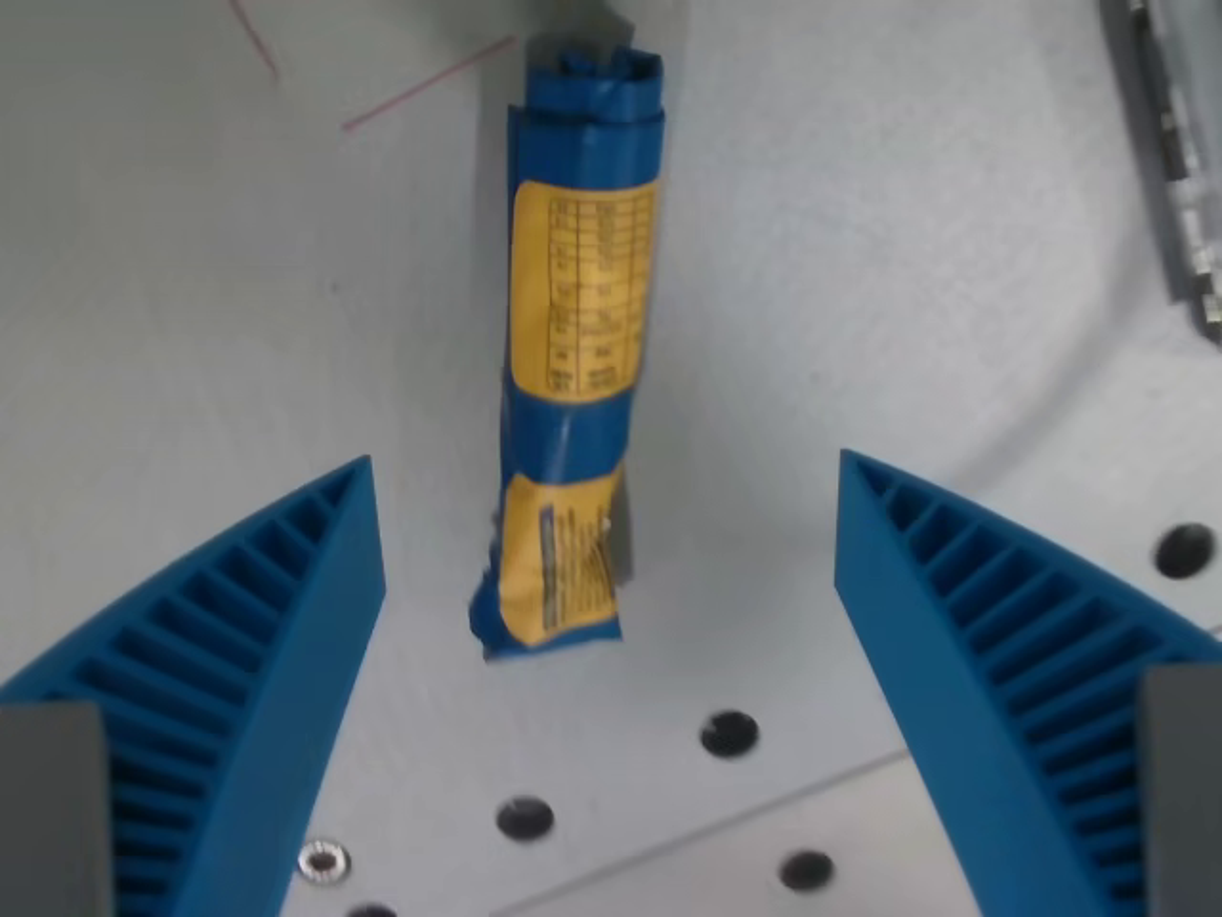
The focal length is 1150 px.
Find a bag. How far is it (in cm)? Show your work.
Position in the image: (579, 344)
Endpoints: (545, 651), (592, 47)
Span in the image = √((592 − 545)² + (651 − 47)²) = 606 px
True span ≈ 15.0 cm
Depth = focal length × true span ÷ span in the image = 1150 × 15.0 ÷ 606 = 28.5 cm
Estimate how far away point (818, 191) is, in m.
0.285
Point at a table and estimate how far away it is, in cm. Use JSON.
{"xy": [860, 249], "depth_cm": 29.1}
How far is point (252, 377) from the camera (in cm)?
30.0
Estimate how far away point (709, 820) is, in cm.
37.0
